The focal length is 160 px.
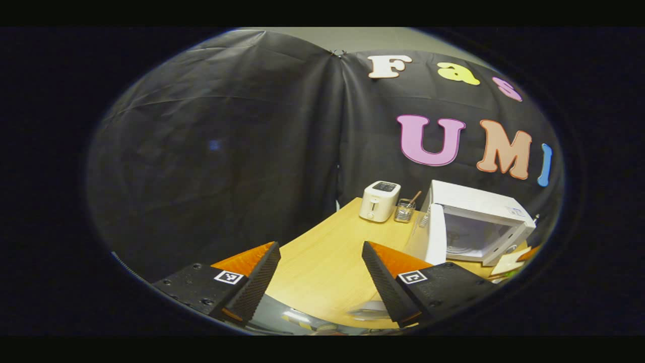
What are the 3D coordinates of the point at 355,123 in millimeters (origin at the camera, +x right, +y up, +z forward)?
(181, 385, 821)

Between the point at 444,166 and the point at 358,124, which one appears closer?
the point at 444,166

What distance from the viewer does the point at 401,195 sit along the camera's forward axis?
0.753 m

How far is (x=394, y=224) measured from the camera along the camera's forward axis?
2.116 feet

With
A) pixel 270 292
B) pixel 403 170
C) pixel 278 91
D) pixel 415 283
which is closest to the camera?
pixel 415 283

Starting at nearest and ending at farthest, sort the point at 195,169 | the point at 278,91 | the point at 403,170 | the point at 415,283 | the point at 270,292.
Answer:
the point at 415,283, the point at 270,292, the point at 195,169, the point at 278,91, the point at 403,170

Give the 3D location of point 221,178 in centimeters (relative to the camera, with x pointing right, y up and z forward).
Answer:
(-34.0, 2.6, 46.9)

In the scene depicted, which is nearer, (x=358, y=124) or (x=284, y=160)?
(x=284, y=160)

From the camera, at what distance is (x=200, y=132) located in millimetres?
371

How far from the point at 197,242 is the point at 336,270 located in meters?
0.491

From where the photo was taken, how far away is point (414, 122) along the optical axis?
24.60 inches

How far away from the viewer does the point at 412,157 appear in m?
0.675

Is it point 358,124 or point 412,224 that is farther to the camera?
point 358,124

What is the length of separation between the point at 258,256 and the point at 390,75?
1.019 meters

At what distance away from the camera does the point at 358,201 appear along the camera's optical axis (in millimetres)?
868

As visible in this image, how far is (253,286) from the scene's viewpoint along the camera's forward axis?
0.072 m

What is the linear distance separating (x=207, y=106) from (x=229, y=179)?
30.2 cm

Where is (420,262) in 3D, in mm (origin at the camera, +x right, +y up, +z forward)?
(72, -65, 89)

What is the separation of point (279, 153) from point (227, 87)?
37.4cm

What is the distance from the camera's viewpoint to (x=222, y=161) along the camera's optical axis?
461 mm

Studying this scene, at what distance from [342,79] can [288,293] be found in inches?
45.72

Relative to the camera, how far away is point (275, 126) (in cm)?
58.2

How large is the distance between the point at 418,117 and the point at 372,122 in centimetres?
25.5
